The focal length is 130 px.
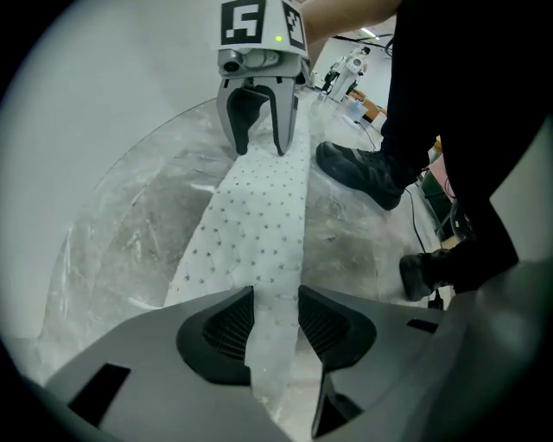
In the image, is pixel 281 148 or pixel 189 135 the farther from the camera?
pixel 189 135

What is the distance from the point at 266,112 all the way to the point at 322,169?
1.021 feet

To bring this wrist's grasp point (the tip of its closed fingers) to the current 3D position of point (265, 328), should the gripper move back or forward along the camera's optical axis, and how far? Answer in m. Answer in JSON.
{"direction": "back", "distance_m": 0.021}

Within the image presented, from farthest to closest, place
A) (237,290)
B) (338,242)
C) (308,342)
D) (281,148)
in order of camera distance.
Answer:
(338,242) > (281,148) > (308,342) > (237,290)

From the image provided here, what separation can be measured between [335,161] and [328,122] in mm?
560

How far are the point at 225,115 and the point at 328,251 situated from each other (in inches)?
9.88

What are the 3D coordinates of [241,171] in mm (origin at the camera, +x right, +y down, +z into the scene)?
(-46, -72, 171)

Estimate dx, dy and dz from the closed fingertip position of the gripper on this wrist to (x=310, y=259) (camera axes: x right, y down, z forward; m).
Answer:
(0.041, -0.004, 0.061)

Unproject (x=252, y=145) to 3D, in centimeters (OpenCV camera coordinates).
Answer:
(-3.8, -13.4, 20.3)

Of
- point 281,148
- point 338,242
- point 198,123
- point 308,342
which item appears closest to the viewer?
point 308,342

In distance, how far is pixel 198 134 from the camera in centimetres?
22.1

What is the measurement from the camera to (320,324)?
2.55 inches

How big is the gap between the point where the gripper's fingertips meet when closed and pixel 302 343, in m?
0.088

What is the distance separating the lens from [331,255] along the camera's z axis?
18.4cm

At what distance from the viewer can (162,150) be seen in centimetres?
17.4

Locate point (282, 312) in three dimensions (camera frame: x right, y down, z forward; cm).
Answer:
(0.7, 7.4, 9.5)

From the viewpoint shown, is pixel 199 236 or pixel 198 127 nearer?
pixel 199 236

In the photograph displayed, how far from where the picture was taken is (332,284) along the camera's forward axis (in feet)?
0.534

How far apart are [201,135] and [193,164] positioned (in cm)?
9.7

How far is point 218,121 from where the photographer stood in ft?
0.869

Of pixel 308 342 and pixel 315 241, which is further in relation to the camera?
pixel 315 241

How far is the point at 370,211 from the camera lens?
28.4cm

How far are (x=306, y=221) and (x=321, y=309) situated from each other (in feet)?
0.473

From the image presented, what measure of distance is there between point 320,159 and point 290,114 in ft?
0.577

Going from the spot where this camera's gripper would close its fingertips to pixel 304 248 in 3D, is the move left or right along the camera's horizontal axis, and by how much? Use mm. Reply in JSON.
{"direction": "right", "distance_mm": 33}

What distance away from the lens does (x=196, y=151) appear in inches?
7.74

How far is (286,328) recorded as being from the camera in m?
0.090
